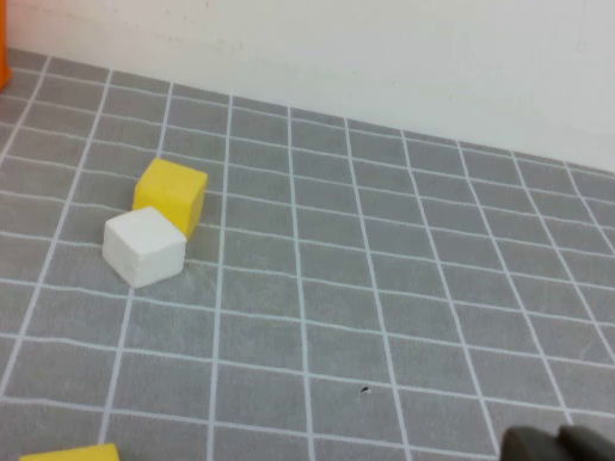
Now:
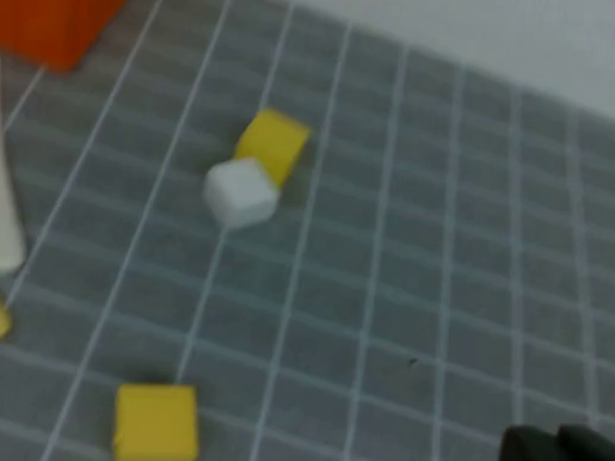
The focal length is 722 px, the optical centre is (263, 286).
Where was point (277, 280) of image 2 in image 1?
[199, 331]
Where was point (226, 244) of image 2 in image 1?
[135, 303]
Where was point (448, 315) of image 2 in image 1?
[391, 340]
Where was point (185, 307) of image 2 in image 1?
[97, 374]
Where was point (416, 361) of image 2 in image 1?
[366, 390]
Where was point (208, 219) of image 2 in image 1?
[111, 281]
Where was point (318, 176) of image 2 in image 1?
[225, 226]
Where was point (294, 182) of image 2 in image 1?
[201, 235]
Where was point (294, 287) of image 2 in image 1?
[219, 336]
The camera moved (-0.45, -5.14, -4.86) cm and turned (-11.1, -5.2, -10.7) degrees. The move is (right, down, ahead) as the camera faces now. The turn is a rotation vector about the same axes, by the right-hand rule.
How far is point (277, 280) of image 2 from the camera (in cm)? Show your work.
Same point in image 1: (199, 331)
Lens distortion: small
Corrected for the turn = (199, 331) rotated by (11.1, 5.2, 10.7) degrees = (270, 185)
Parallax in y = 185 − 280 = -95 px
Pixels from centre = 185 − 286 = -101 px
Depth = (focal length × move down − pixels from centre × move ahead) ÷ parallax = (722 × (-5.14) − (-101) × (-4.86)) ÷ (-95) = (-3711.08 − 490.86) ÷ (-95) = -4201.94 ÷ (-95) = 44.2 cm
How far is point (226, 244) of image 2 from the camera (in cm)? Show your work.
Same point in image 1: (135, 303)
Lens distortion: small
Corrected for the turn = (135, 303) rotated by (11.1, 5.2, 10.7) degrees = (212, 145)
Parallax in y = 145 − 244 = -99 px
Pixels from centre = 145 − 286 = -141 px
Depth = (focal length × move down − pixels from centre × move ahead) ÷ parallax = (722 × (-5.14) − (-141) × (-4.86)) ÷ (-99) = (-3711.08 − 685.26) ÷ (-99) = -4396.34 ÷ (-99) = 44.4 cm
